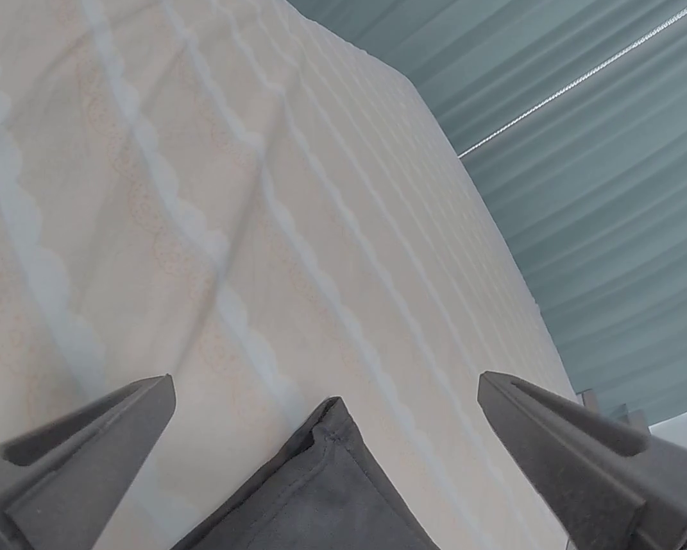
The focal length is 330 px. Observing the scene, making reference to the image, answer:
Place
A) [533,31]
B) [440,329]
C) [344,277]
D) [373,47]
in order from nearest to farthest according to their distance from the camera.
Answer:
[344,277]
[440,329]
[533,31]
[373,47]

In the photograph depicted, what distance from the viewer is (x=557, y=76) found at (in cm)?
100.1

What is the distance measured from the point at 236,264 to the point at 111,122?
10.2 cm

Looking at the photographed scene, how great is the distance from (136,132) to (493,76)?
1384mm

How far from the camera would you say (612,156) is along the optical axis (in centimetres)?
102.0

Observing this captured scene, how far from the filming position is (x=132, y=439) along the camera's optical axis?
0.247 feet

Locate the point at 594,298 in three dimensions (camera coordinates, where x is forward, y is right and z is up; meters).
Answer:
(1.239, 1.071, -0.132)

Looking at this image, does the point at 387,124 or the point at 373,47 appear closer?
the point at 387,124

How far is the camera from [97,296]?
0.112 m

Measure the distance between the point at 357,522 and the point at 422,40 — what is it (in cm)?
153.6

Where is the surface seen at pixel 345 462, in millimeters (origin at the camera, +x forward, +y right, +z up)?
(172, 2, -102)

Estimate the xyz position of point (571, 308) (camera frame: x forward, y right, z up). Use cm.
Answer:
(129.7, 98.4, -17.2)

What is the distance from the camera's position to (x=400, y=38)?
3.947ft

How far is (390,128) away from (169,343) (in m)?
0.510

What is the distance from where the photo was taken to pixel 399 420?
0.765 feet

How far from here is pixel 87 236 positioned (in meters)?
0.115

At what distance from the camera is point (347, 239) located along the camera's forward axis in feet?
0.890

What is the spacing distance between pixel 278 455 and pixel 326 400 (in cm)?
4.5

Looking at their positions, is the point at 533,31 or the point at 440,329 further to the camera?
the point at 533,31

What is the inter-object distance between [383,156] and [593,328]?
141.8 cm

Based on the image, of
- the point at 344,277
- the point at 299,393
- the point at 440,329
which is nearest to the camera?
the point at 299,393

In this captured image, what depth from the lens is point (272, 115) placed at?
253 mm

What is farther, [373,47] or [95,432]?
[373,47]
